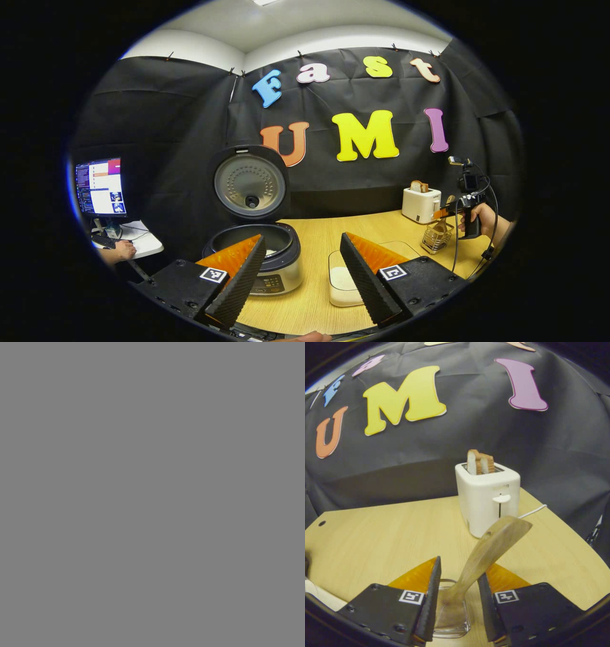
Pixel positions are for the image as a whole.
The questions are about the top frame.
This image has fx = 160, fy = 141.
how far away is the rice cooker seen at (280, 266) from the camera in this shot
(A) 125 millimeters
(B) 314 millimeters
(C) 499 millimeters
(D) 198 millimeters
D

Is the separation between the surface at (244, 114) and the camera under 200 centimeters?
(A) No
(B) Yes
B

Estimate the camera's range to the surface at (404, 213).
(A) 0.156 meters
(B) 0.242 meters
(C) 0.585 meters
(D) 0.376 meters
C

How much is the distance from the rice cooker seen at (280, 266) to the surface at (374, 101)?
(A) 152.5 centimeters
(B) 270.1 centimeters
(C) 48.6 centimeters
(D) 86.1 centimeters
D

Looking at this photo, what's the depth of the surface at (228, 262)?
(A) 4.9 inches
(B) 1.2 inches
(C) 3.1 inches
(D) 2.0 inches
C

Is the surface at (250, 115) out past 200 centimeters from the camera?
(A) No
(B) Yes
A

